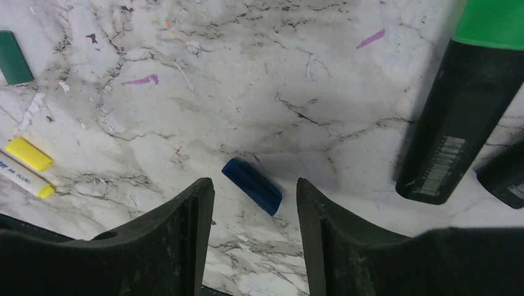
[request] If I tell someone to run a cable straight from the camera to one object, which needs more cable, the yellow cap near x=18, y=147 or the green cap near x=490, y=28?
[reply] the yellow cap
[request] Pulled directly away from the camera, would the small dark blue pen cap near x=251, y=182 lead the way ahead of the green cap near x=490, y=28?
[reply] yes
[request] Suppose the yellow cap near x=18, y=147 stays put and the green cap near x=490, y=28 is blown away from it. Would the green cap near x=490, y=28 drift to the right in the photo?
[reply] yes
[request] If only the left half of the picture were blacked out, would the green cap near x=490, y=28 be mostly blacked out too?
[reply] no
[request] If the aim is to nudge the yellow cap near x=18, y=147 so it ends up nearer the small dark blue pen cap near x=251, y=182, should the gripper contact the yellow cap near x=18, y=147 on its left or right side from the camera's perspective?
[reply] left
[request] If you index the photo as a matrix with rows counted from the top, does the small dark blue pen cap near x=251, y=182 sit in a later row than the green cap near x=490, y=28?
[reply] yes
